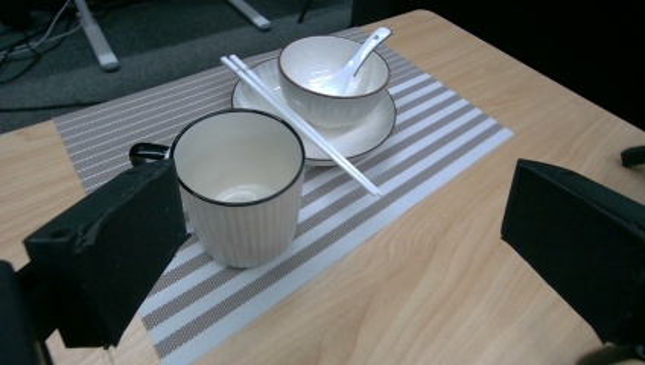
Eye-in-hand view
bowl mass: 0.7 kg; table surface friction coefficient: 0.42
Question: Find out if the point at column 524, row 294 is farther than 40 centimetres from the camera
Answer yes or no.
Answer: no

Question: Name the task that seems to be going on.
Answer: Possibly setting or clearing a table.

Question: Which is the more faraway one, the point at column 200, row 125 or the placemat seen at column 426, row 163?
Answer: the placemat seen at column 426, row 163

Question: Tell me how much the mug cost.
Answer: The photo can't show its price.

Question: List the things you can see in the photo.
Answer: A mug, a bowl with a spoon in it, a plate, and white chopsticks are on a striped placemat on a wooden table, with dark gripper jaws at the edges.

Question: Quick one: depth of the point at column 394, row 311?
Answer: 26.8 centimetres

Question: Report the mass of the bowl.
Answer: 0.7 kg

